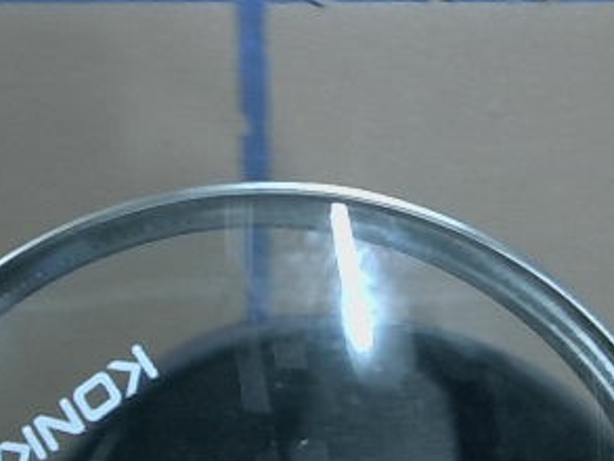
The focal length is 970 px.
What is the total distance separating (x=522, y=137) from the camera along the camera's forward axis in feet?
1.102

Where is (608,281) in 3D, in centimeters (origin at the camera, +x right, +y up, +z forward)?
(10.2, -1.7, 34.1)

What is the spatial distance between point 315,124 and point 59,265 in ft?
0.450

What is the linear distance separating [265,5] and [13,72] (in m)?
0.086

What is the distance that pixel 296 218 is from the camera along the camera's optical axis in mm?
222

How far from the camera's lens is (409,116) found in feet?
1.082

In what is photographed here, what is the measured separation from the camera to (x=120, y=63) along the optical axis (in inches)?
12.43

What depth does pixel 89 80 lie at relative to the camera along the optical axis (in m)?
0.314

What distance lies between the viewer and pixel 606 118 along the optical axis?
34.0 cm

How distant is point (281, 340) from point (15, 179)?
0.415 feet

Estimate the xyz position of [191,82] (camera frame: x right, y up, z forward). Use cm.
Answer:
(-3.8, 4.9, 31.9)

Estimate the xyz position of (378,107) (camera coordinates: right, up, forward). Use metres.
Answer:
(0.024, 0.041, 0.328)

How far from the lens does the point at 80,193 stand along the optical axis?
314 mm

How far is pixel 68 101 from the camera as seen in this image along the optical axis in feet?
1.028

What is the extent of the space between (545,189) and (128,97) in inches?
5.65

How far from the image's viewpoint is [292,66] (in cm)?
32.4
